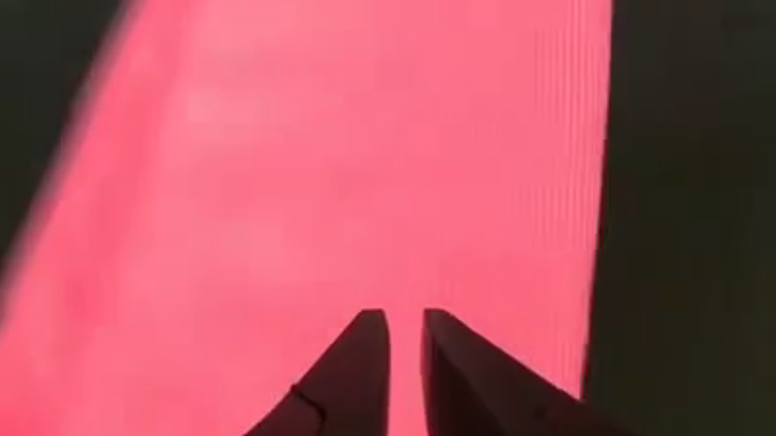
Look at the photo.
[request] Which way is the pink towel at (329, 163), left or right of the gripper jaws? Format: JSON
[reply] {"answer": "left"}
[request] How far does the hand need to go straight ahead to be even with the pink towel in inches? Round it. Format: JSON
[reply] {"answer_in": 4}
